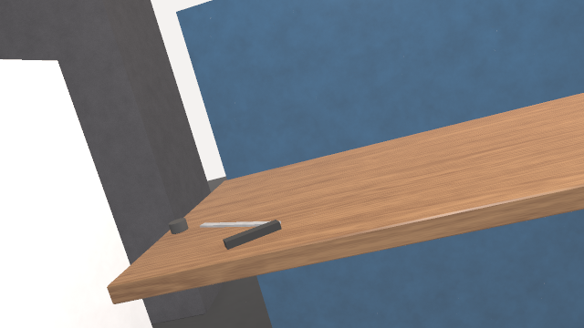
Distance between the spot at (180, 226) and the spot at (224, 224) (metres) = 0.10
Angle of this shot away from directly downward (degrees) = 80
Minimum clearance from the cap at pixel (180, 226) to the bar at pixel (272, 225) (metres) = 0.18
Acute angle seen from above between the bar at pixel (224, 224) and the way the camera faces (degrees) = 50
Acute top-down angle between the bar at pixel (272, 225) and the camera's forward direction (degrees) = 72
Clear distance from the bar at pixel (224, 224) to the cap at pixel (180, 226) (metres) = 0.03
